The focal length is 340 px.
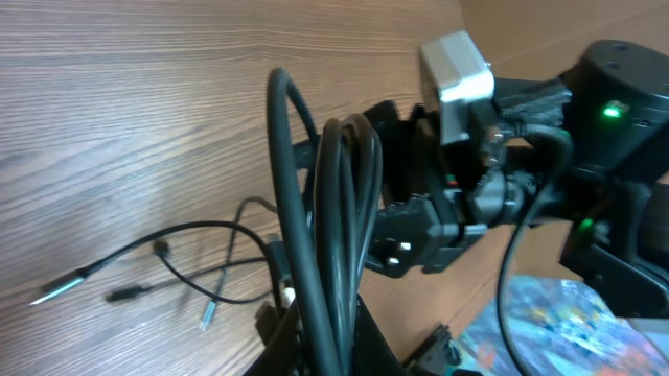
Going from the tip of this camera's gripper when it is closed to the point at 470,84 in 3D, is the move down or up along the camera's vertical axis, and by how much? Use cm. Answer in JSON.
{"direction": "up", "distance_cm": 8.0}

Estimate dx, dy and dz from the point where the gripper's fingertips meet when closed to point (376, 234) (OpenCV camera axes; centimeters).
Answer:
(2.3, -0.9, 9.0)

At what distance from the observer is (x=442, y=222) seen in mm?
180

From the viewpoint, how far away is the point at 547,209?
0.732ft

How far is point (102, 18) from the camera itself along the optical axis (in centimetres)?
37.2

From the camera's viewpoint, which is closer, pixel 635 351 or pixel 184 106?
pixel 184 106

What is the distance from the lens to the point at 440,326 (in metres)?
0.71

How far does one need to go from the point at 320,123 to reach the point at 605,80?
1.388 feet

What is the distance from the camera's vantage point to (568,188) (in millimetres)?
217

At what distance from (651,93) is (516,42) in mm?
800

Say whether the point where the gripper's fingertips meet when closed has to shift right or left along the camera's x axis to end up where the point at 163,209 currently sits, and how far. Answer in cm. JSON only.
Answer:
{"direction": "left", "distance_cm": 20.0}

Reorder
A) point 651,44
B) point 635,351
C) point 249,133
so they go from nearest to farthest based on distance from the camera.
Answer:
point 249,133 < point 651,44 < point 635,351

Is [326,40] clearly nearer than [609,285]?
No

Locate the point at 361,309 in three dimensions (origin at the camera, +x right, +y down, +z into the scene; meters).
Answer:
(0.006, 0.029, 0.081)

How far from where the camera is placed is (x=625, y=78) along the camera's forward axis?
16.8 centimetres

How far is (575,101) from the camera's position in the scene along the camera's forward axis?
185 mm

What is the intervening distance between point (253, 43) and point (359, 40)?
227 millimetres

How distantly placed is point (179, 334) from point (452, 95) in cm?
39.8

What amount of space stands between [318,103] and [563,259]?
42.3 cm

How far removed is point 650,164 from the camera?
7.29 inches

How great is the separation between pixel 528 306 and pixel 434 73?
1089mm

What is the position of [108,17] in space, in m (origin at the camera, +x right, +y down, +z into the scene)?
(-0.254, -0.192, 0.375)

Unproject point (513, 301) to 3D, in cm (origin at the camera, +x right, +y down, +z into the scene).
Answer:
(55.1, 34.9, 104.2)

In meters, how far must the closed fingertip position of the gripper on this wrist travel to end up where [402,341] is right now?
0.61

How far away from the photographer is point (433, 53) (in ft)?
0.53

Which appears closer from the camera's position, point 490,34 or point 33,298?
point 33,298

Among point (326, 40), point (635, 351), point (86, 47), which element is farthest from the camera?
point (635, 351)
